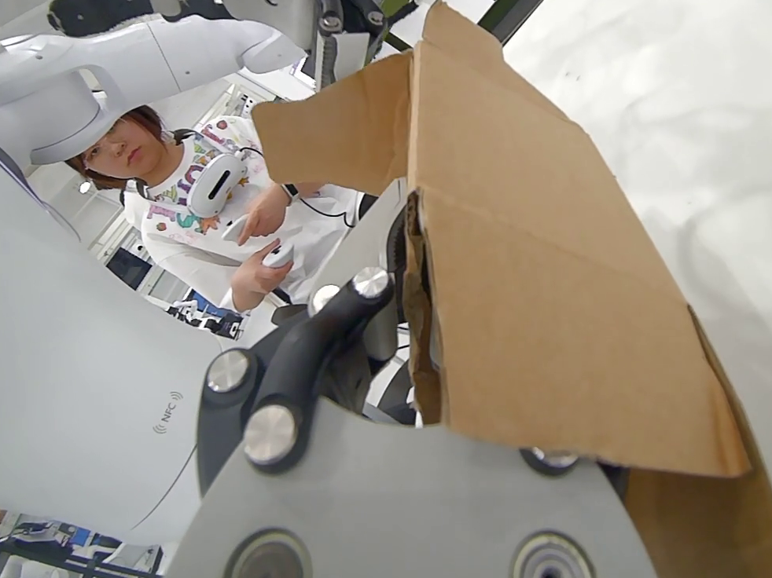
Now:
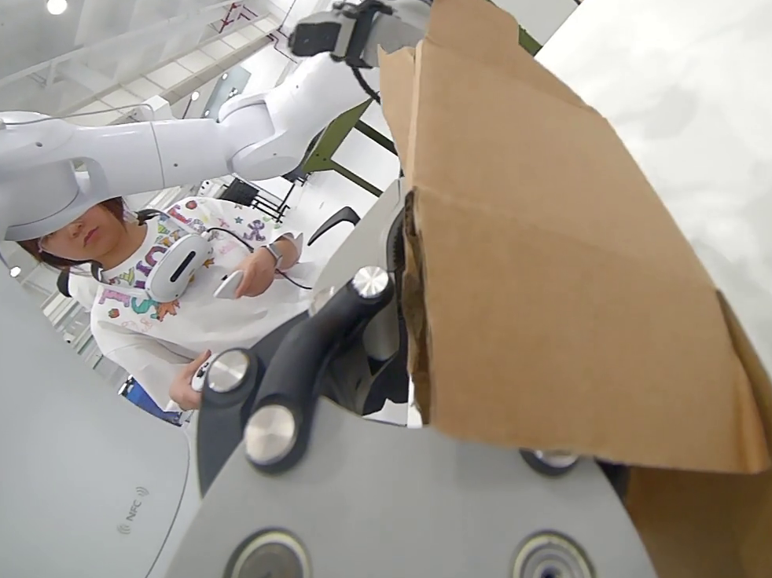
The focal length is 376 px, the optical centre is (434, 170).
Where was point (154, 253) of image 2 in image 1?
[192, 171]
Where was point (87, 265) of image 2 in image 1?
[132, 183]
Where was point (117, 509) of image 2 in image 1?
[153, 411]
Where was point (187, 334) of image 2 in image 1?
[229, 246]
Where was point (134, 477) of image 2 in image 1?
[169, 383]
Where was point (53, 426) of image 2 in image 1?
[87, 339]
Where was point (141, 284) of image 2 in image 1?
[183, 201]
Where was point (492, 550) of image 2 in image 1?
on the gripper
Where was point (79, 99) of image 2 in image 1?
hidden
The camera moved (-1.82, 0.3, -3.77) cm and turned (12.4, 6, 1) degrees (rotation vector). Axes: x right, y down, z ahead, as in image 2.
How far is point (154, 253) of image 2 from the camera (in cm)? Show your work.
Match in image 1: (192, 171)
Lens distortion: too large to triangulate
Estimated depth ~ 76.4 cm
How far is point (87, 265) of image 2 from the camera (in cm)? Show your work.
Match in image 1: (132, 183)
Lens distortion: too large to triangulate
Estimated depth ~ 71.0 cm
